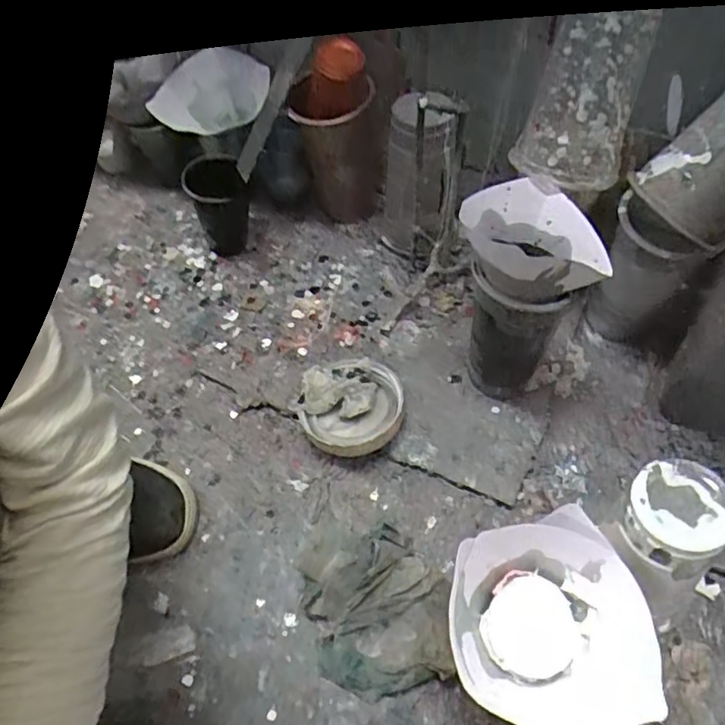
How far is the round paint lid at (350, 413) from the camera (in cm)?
59.2
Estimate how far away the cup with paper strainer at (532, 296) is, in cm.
54.4
